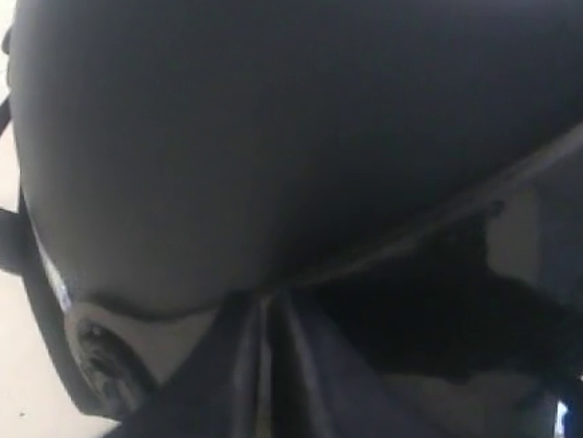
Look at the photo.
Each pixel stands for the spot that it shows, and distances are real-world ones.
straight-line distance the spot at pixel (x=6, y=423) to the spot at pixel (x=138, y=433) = 16.3 inches
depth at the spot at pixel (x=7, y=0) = 23.3 inches
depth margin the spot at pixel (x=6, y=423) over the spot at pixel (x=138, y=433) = 14.2 inches
